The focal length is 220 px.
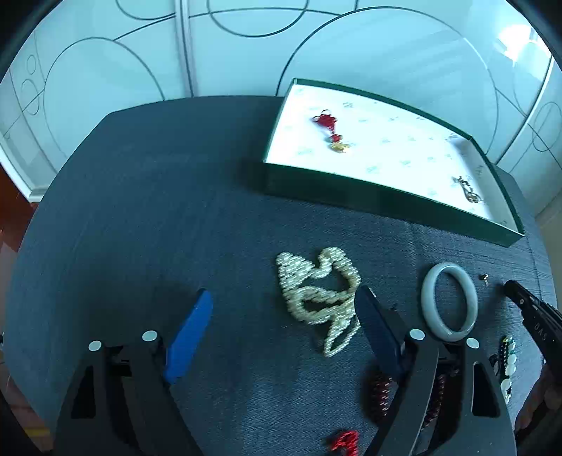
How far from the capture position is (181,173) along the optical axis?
7.61 inches

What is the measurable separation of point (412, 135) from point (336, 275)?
0.877ft

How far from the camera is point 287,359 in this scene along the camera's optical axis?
0.374 ft

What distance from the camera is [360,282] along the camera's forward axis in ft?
0.469

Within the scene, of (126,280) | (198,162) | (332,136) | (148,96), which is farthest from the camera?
(148,96)

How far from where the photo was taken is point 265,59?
0.270 m

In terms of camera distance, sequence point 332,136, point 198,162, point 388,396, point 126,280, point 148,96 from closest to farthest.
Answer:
point 388,396, point 126,280, point 198,162, point 332,136, point 148,96

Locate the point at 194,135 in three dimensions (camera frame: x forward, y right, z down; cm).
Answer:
(22.9, -10.5, -11.3)

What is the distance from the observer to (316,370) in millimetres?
111

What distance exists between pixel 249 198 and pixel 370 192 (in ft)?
0.320

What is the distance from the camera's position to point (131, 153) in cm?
21.4

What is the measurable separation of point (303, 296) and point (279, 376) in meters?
0.054

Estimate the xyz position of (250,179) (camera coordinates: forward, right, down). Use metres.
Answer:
(0.190, -0.027, -0.044)

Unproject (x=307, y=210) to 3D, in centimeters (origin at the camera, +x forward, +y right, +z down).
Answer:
(17.5, 2.2, -1.5)

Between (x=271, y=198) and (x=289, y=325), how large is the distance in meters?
0.102

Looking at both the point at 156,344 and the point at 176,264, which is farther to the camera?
the point at 176,264

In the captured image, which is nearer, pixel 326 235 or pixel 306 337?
pixel 306 337

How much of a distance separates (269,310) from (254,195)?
0.314ft

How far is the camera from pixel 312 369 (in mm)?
111

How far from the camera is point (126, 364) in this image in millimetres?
52

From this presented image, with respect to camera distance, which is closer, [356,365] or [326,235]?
[356,365]

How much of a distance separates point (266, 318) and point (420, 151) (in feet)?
0.932

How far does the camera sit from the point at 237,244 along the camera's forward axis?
0.155 meters
